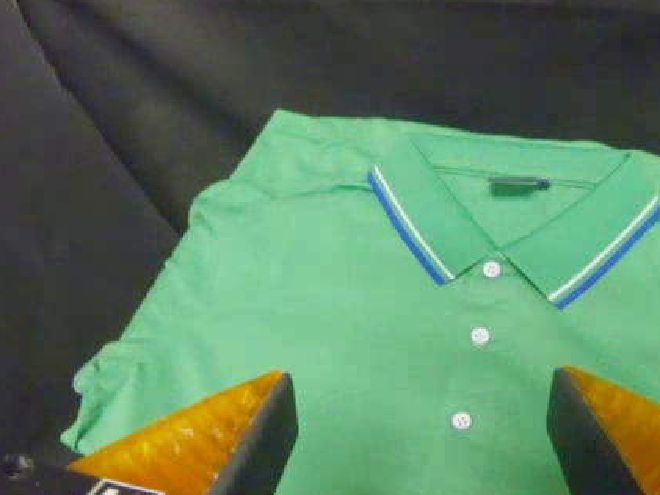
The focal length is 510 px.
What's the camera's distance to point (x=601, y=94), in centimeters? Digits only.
59
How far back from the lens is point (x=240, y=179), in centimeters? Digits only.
34
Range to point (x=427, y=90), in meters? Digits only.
0.69
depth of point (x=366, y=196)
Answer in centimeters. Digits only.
31
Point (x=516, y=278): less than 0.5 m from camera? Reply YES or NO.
YES.
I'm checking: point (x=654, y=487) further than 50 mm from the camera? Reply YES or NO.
YES.
